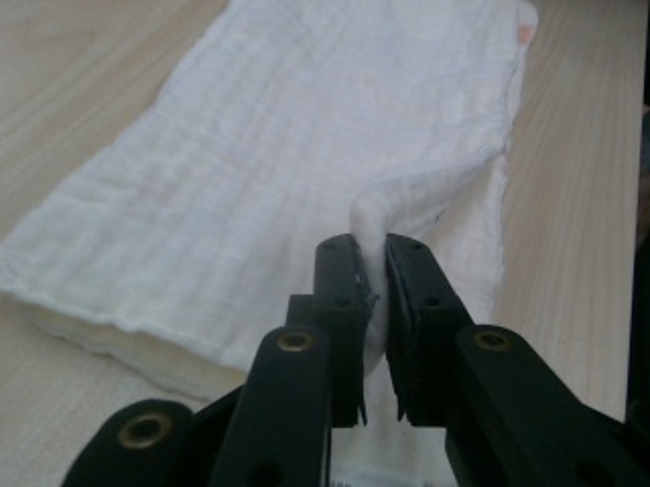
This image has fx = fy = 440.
What distance is there between the point at (x=55, y=163) and the point at (x=84, y=396)? Use cm. A rough figure will do. 8 cm
Give the range difference of the point at (x=598, y=108) relative to the point at (x=13, y=67). Use cm. A rough figure will do. 8 cm
How far away from the viewer does the point at (x=84, y=396) sit? Use cm. A rough figure will do. 11 cm
Can you tell if the point at (x=55, y=163) is more than 20 cm away from the camera? nope
Identify whichever of the point at (x=112, y=410) and the point at (x=183, y=177) lies farther from the camera. the point at (x=183, y=177)
